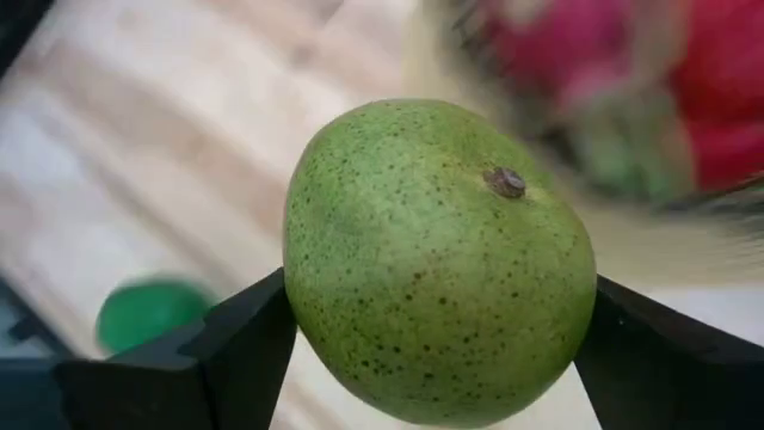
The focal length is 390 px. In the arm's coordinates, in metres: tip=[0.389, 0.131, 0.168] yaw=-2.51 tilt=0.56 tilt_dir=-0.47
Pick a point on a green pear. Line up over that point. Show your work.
Green pear: at (439, 263)
Spot straight below the gripper: (422, 283)
Offset right in the image: about 0.011 m
Offset up in the image: about 0.005 m
Image right, in the arm's axes = (cos(yaw), sin(yaw)) = (cos(-2.51), sin(-2.51)) = (-0.807, -0.590)
Image up, in the arm's axes = (-sin(yaw), cos(yaw)) = (0.590, -0.807)
Move = offset right * image right + offset up * image up = 0.011 * (-0.807, -0.590) + 0.005 * (0.590, -0.807) = (-0.006, -0.011) m
Target = tip + move = (0.389, 0.131) + (-0.006, -0.011) = (0.383, 0.120) m
Length of the move = sqrt((-0.006)^2 + (-0.011)^2) = 0.013 m
Lined up before moving (within 0.02 m)? 0.013 < 0.02, so yes
